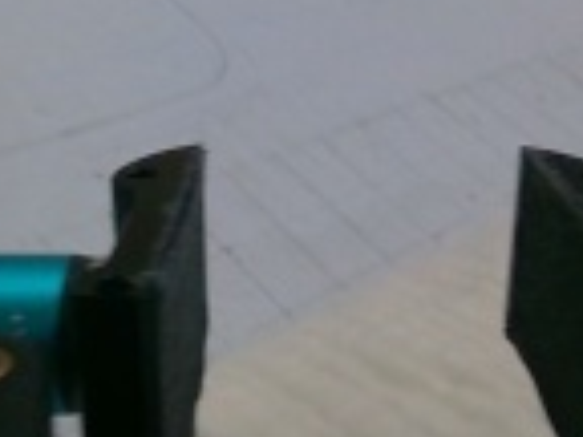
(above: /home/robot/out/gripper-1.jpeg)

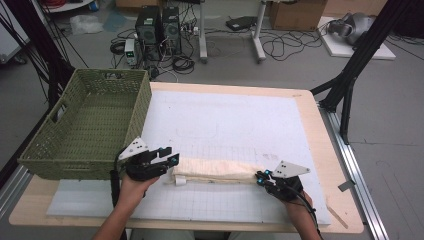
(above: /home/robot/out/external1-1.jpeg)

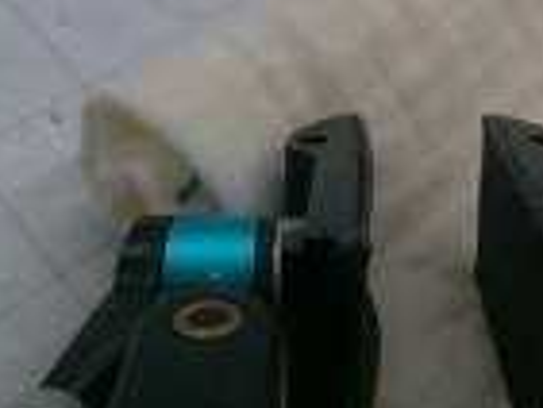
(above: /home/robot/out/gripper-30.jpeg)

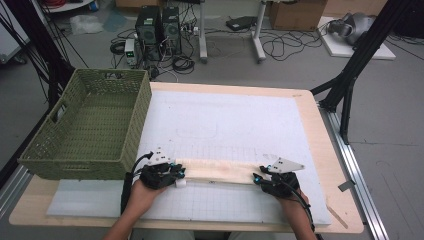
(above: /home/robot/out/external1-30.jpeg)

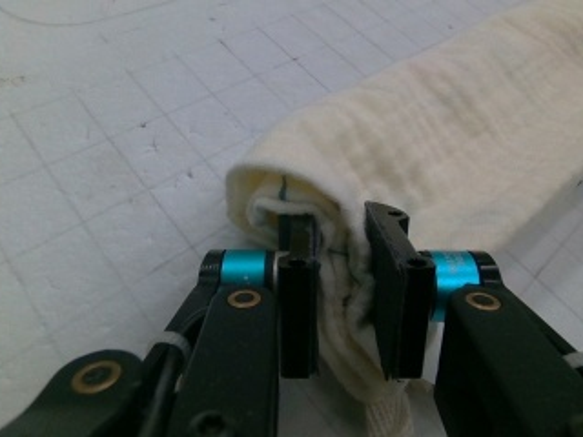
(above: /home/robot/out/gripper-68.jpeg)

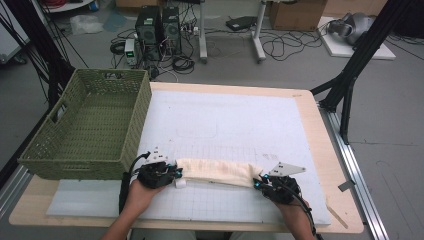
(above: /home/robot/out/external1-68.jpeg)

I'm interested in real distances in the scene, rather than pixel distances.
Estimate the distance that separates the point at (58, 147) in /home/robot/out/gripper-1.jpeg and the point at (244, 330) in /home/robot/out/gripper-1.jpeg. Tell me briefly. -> I'd say 7.4 centimeters.
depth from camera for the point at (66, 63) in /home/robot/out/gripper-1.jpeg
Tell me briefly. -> Looks like 26.7 centimeters.
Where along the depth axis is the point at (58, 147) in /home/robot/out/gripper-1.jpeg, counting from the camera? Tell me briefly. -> It's 23.7 centimeters away.
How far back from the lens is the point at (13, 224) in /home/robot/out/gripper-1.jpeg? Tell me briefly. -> 21.3 centimeters from the camera.
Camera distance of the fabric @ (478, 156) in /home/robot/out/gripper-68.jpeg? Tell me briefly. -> 13.9 centimeters from the camera.
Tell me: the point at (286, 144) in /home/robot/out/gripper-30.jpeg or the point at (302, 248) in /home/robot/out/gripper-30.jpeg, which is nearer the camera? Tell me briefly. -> Closer: the point at (302, 248) in /home/robot/out/gripper-30.jpeg
